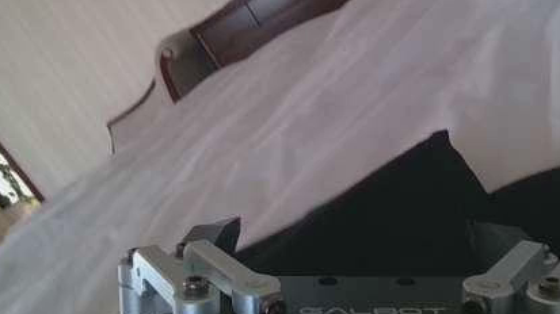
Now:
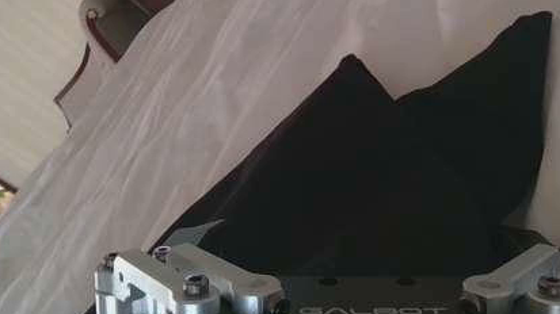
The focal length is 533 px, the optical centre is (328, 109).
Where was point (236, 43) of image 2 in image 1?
[307, 106]
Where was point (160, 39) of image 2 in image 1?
[226, 90]
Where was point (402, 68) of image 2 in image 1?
[498, 165]
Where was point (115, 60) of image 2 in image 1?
[175, 100]
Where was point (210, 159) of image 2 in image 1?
[254, 214]
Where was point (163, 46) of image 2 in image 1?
[228, 96]
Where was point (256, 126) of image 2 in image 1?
[313, 192]
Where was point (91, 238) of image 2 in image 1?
[105, 265]
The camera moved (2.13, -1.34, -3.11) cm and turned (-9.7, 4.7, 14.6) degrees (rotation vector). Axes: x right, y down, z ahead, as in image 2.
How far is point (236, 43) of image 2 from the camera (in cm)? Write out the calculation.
Same point in image 1: (307, 106)
Lens distortion: small
Corrected for the turn = (307, 106) rotated by (9.7, -4.7, -14.6) degrees = (251, 27)
Shift in y = 27 - 43 = -16 px
Pixels from centre = 27 - 109 = -82 px
Depth = (focal length × move down - pixels from centre × move ahead) / shift = (533 × (-1.34) - (-82) × (-3.11)) / (-16) = (-714.22 - 255.02) / (-16) = -969.24 / (-16) = 60.6 cm
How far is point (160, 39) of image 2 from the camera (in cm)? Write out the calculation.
Same point in image 1: (226, 90)
Lens distortion: small
Corrected for the turn = (226, 90) rotated by (9.7, -4.7, -14.6) degrees = (165, 31)
Shift in y = 31 - 39 = -8 px, too small to triangulate
Depth by eye ≈ 124.1 cm
